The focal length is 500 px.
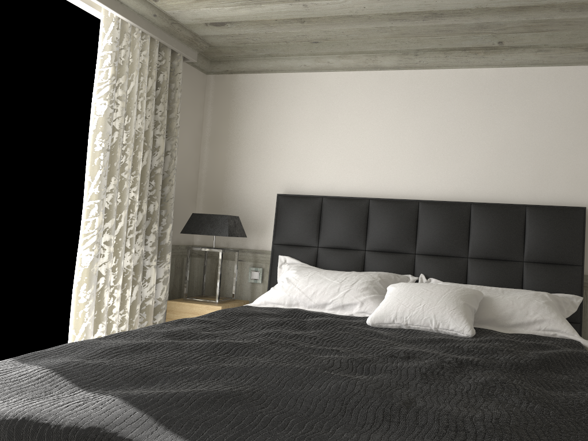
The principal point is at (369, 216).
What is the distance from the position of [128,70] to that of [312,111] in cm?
144

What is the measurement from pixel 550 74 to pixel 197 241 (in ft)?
10.7

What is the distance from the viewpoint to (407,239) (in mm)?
3866

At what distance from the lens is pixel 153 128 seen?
12.2 feet

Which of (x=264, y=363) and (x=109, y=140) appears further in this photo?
(x=109, y=140)

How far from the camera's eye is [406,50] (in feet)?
12.9

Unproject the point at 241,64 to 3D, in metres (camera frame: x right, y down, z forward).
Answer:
(-1.11, -1.33, 4.37)

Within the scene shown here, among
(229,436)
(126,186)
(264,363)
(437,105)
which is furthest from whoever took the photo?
(437,105)

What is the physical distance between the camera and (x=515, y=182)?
381cm

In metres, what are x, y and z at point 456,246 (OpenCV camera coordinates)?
(0.66, 0.22, 3.76)

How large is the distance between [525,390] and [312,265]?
2.48 m

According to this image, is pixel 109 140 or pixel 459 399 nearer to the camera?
pixel 459 399

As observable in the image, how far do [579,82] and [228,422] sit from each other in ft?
11.3

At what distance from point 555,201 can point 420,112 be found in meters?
1.25

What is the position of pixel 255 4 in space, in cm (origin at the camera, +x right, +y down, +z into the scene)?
(-75, -140, 331)

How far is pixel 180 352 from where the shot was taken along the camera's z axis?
2.03 meters

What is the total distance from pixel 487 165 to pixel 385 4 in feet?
4.68

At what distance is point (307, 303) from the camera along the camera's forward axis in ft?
11.3

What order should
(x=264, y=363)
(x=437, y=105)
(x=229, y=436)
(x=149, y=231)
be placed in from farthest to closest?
(x=437, y=105), (x=149, y=231), (x=264, y=363), (x=229, y=436)

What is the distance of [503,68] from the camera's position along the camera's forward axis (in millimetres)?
3888

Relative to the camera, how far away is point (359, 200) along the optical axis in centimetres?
402

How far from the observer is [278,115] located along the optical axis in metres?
4.35
